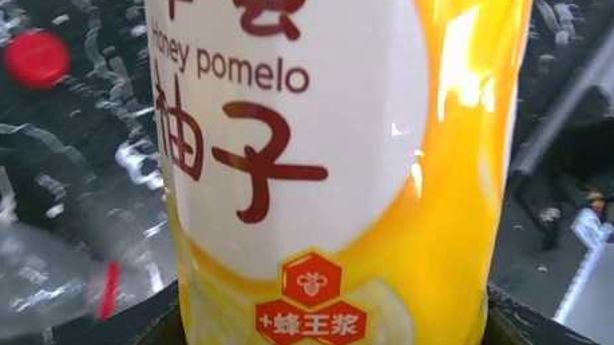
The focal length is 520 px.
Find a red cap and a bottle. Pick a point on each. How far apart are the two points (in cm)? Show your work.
Red cap: at (38, 54), depth ≈ 31.8 cm
Bottle: at (337, 20), depth ≈ 5.7 cm
Gap across the image ≈ 20.0 cm
Depth gap = 31.8 - 5.7 = 26.1 cm
Distance = √(gap across the image² + depth gap²) = √(20.0² + 26.1²) = 32.9 cm
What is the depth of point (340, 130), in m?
0.063
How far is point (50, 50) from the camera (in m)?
0.322
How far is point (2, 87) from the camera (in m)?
0.314
